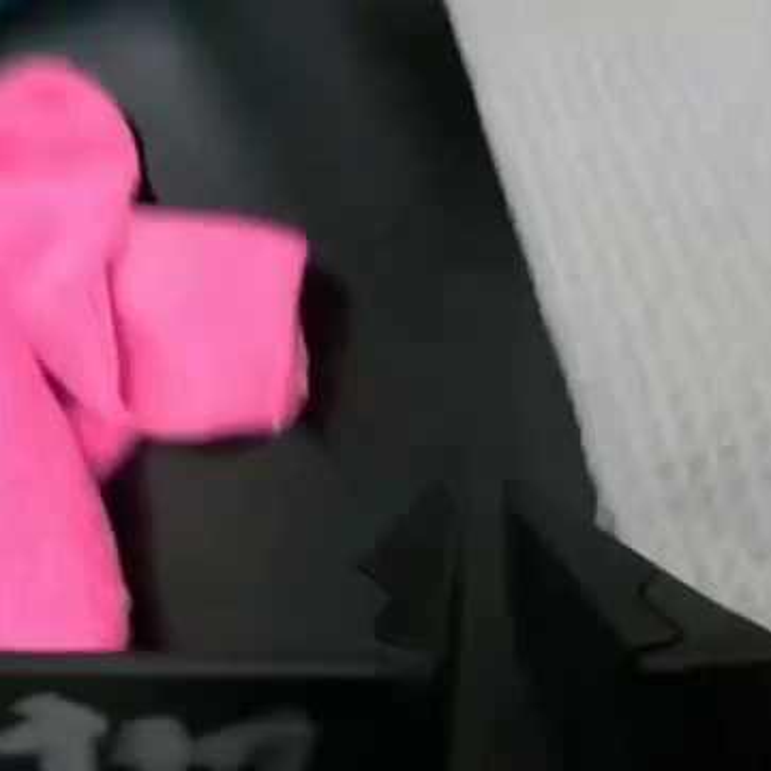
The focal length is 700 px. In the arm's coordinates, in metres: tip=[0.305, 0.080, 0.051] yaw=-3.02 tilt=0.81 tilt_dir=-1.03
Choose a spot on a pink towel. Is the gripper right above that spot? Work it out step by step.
Pink towel: at (31, 320)
Going straight down, the gripper lands at: (561, 557)
Gap right in the image ≈ -0.159 m
Gap up in the image ≈ 0.078 m
Image right, in the arm's axes = (cos(yaw), sin(yaw)) = (cos(-3.02), sin(-3.02)) = (-0.993, -0.121)
Image up, in the arm's axes = (-sin(yaw), cos(yaw)) = (0.121, -0.993)
Move = gap right × image right + gap up × image up = -0.159 × (-0.993, -0.121) + 0.078 × (0.121, -0.993) = (0.167, -0.058) m
Goal = tip + move = (0.305, 0.080) + (0.167, -0.058) = (0.472, 0.022) m
Distance to move = √(0.167² + (-0.058)²) = 0.177 m
Lined up (within 0.02 m)? 0.177 ≥ 0.02, so no
